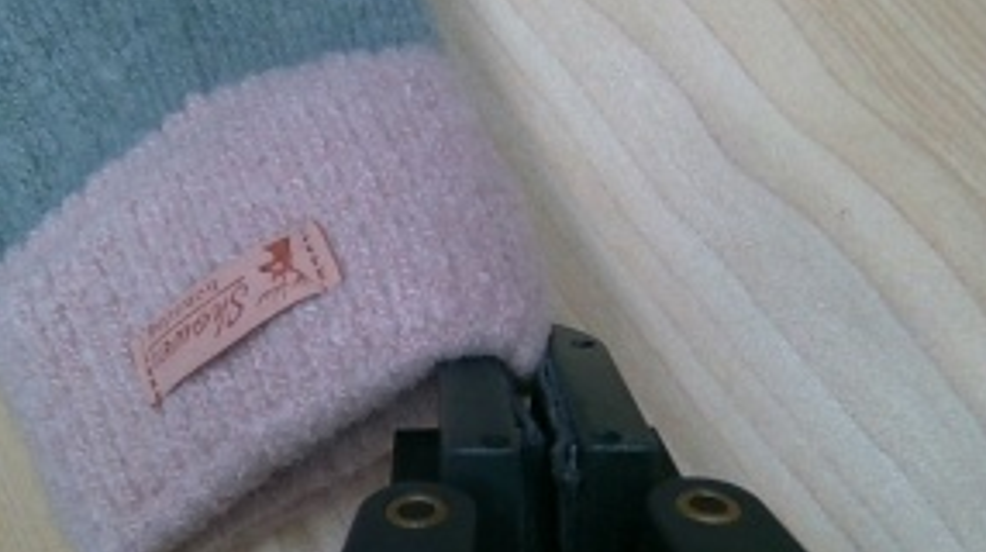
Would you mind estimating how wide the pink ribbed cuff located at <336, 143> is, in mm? 92 mm
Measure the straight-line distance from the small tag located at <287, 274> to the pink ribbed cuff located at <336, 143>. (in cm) 2.6 cm
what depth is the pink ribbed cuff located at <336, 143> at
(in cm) 11.3 cm
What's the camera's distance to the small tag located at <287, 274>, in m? 0.097 m
